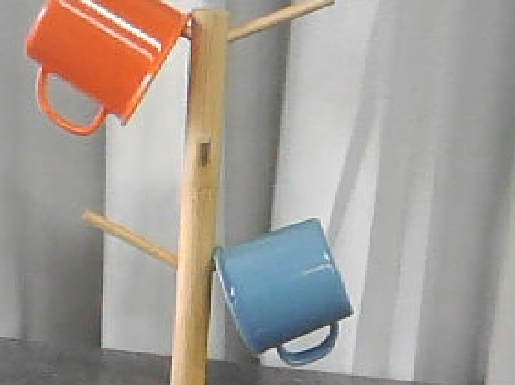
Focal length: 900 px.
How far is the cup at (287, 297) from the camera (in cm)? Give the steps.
True size ≈ 6.8 cm
Endpoints: (232, 315), (341, 281)
Apparent size = √((341 − 232)² + (315 − 281)²) = 114 px
Depth = focal length × true size / apparent size = 900 × 6.8 / 114 = 53.7 cm
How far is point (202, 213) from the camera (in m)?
0.54
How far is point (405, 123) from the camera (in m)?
0.65
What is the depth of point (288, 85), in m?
0.67
